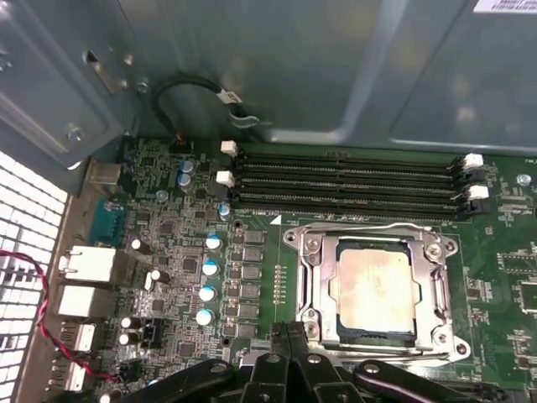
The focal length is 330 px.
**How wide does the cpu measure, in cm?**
4.7 cm

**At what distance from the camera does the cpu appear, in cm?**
18.0 cm

